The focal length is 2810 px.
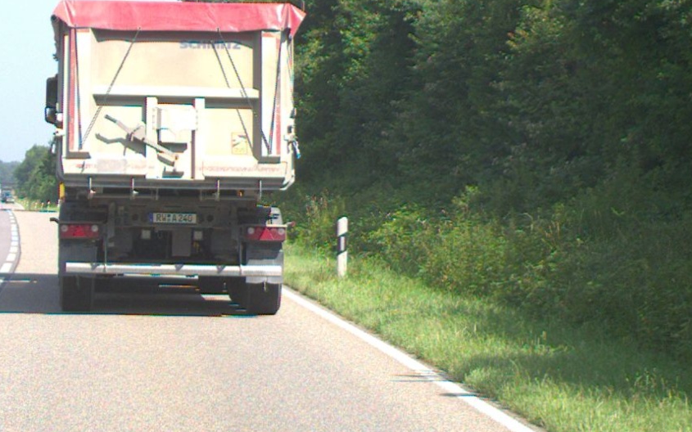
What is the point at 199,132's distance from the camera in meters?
29.0

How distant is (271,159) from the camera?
95.0 ft

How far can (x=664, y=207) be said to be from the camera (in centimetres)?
3347

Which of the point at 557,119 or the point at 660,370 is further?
the point at 557,119

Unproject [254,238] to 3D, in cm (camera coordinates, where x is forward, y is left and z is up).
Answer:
(2980, 97, -24)

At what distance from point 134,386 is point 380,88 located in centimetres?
5111

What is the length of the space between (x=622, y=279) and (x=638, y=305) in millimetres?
1913

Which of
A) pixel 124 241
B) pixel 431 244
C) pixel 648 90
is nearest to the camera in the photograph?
pixel 124 241

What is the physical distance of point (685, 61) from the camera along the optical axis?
124 ft

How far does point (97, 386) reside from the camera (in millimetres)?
19825

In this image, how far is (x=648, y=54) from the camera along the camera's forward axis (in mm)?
40771

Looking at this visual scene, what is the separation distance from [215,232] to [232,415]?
1192cm

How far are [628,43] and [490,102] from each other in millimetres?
15070

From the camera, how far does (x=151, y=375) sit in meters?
20.8

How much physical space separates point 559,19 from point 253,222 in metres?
18.4

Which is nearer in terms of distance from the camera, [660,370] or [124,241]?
[660,370]

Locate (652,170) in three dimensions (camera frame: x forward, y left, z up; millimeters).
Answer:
(33926, -3666, 542)

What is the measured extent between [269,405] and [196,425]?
1.48m

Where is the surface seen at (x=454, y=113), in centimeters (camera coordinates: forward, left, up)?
(5730, -221, 207)

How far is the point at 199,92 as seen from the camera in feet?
95.6

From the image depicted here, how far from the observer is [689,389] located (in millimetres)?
20014

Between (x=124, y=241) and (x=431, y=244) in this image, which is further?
(x=431, y=244)

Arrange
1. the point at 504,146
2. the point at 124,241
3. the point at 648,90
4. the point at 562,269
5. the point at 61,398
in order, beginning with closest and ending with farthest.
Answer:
the point at 61,398
the point at 124,241
the point at 562,269
the point at 648,90
the point at 504,146
